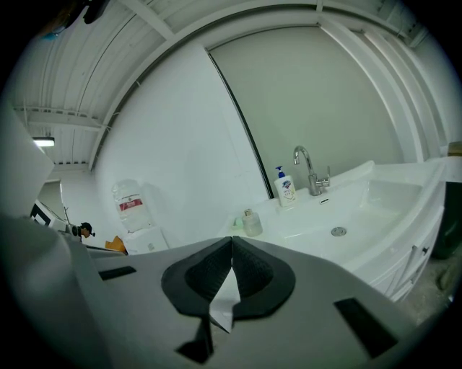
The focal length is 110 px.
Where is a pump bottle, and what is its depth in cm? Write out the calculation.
Pixel: (285, 187)
Opposite edges: (279, 167), (290, 204)
Apparent span = √((290 − 279)² + (204 − 167)²) = 39 px
Real span ≈ 18.8 cm
Distance = focal length × real span / apparent span = 110 × 18.8 / 39 = 53.0 cm
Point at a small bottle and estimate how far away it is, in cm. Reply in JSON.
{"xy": [251, 223], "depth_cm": 37.6}
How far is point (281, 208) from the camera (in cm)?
50.8
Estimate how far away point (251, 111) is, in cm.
71.2
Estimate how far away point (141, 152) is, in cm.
89.2
